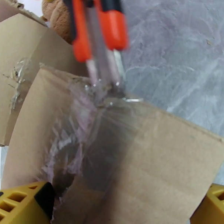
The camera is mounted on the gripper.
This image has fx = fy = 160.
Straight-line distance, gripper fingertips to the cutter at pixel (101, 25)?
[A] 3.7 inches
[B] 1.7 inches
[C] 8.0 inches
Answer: [A]
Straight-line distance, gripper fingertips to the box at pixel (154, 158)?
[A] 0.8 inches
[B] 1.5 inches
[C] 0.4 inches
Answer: [B]
